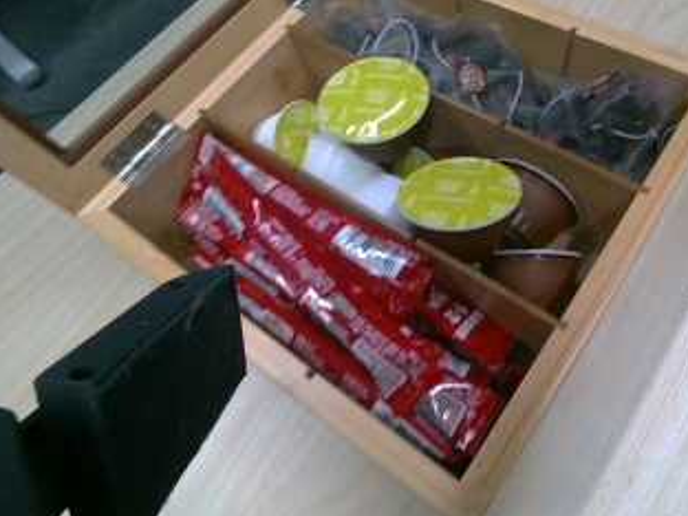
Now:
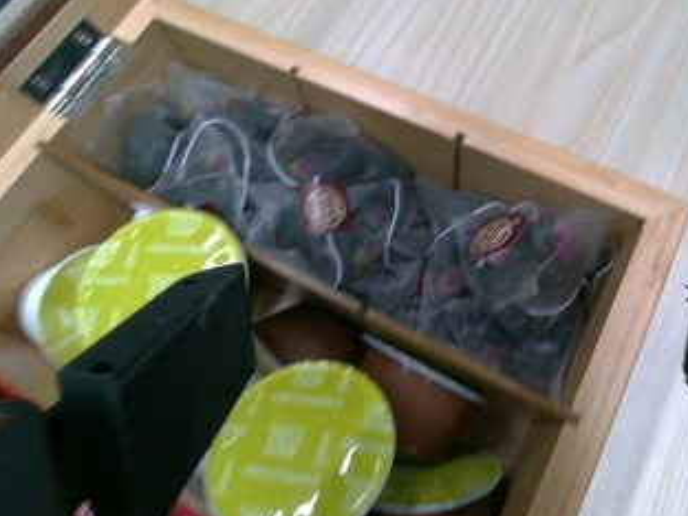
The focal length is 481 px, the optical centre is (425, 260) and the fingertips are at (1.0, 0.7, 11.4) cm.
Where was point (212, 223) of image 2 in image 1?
[407, 65]
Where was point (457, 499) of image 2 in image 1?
[555, 251]
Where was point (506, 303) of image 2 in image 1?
[600, 125]
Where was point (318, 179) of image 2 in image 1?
[469, 59]
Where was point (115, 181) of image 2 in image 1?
[337, 48]
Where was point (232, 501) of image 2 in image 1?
[416, 209]
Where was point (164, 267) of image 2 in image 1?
[377, 85]
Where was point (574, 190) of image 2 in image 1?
[654, 63]
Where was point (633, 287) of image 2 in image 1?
out of view
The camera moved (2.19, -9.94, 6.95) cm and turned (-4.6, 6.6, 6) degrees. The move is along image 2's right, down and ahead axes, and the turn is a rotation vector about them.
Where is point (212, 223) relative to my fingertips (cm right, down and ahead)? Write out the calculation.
In image 1: (407, 65)
Lens distortion: small
Without the rotation = (407, 65) rotated by (4.6, -6.6, -6) degrees = (326, 21)
Parallax in y = 21 - 223 = -202 px
Pixels from centre = 21 - 260 = -239 px
Depth = (focal length * move down - pixels from centre * move ahead) / parallax = (481 * (-9.94) - (-239) * 6.95) / (-202) = (-4781.14 - (-1661.05)) / (-202) = -3120.09 / (-202) = 15.4 cm
Right of the camera = (x - centre x) * depth / focal length = (212 - 425) * 15.4 / 481 = -6.8 cm
Down from the camera = (y - centre y) * depth / focal length = (223 - 260) * 15.4 / 481 = -1.2 cm
Offset = (right, down, depth) - fingertips = (-6.8, -1.2, 15.4) - (1.0, 0.7, 11.4) = (-7.8, -1.9, 4.0) cm
Between the fingers? no
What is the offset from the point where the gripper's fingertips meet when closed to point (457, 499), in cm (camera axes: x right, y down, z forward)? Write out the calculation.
In image 1: (555, 251)
Lens distortion: small
Without the rotation = (555, 251) rotated by (4.6, -6.6, -6) degrees = (494, 202)
Parallax in y = 202 - 499 = -297 px
Pixels from centre = 202 - 260 = -58 px
Depth = (focal length * move down - pixels from centre * move ahead) / parallax = (481 * (-9.94) - (-58) * 6.95) / (-297) = (-4781.14 - (-403.1)) / (-297) = -4378.04 / (-297) = 14.7 cm
Right of the camera = (x - centre x) * depth / focal length = (457 - 425) * 14.7 / 481 = 1.0 cm
Down from the camera = (y - centre y) * depth / focal length = (499 - 260) * 14.7 / 481 = 7.3 cm
Offset = (right, down, depth) - fingertips = (1.0, 7.3, 14.7) - (1.0, 0.7, 11.4) = (0.0, 6.6, 3.3) cm
Between the fingers? no
